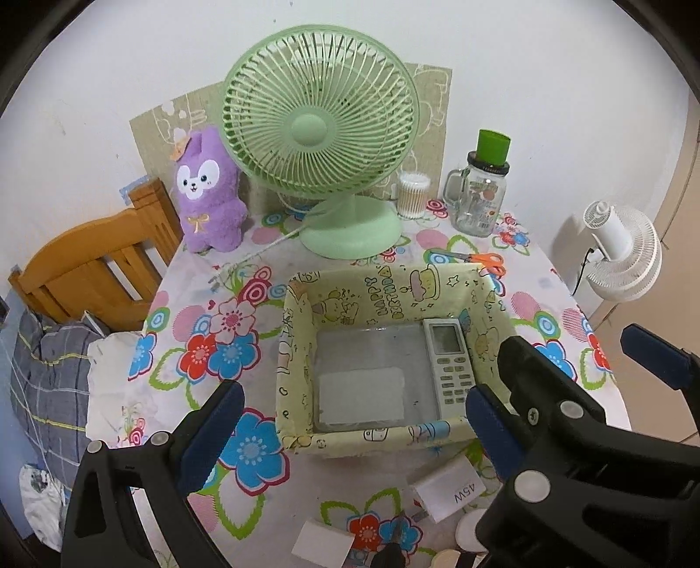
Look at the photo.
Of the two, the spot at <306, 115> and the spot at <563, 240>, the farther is the spot at <563, 240>.
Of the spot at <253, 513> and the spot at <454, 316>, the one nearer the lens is the spot at <253, 513>.
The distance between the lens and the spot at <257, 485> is 21 centimetres.
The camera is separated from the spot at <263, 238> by 45 centimetres.
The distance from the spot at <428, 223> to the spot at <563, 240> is 57 centimetres.
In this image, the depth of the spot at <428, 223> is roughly 46 centimetres.
